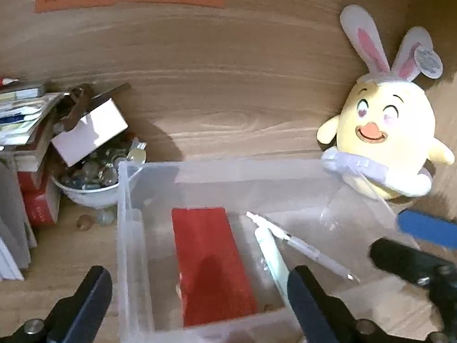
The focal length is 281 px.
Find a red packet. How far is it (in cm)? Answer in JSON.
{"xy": [212, 262], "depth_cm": 23.0}
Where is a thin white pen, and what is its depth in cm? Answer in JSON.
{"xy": [301, 244], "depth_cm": 27.7}
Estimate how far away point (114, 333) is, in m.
0.20
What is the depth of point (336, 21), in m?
0.30
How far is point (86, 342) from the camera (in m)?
0.08
